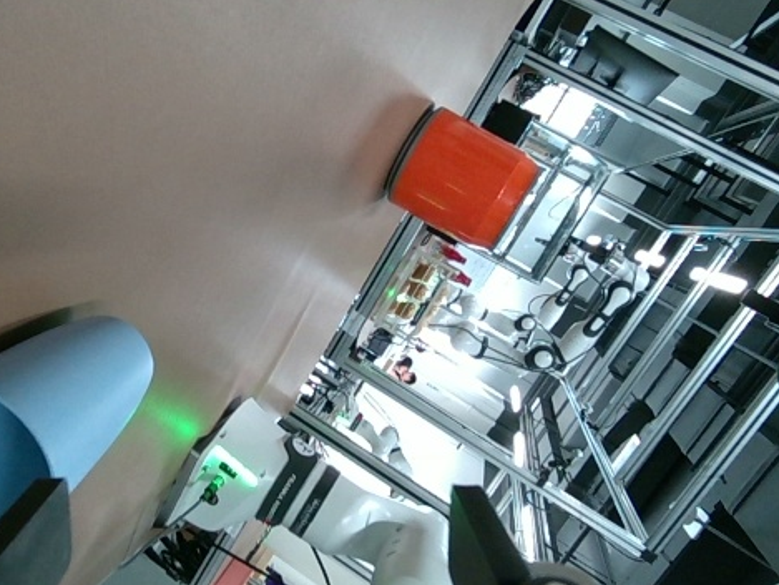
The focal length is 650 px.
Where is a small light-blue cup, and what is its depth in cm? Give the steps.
Location: (39, 411)
Edge pixels: (10, 350), (77, 483)
Apparent span = √((77 − 10)² + (483 − 350)²) = 149 px
True span ≈ 7.1 cm
Depth = focal length × true span / apparent span = 650 × 7.1 / 149 = 31.0 cm
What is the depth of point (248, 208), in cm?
54.5
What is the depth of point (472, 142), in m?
1.03
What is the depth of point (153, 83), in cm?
32.1
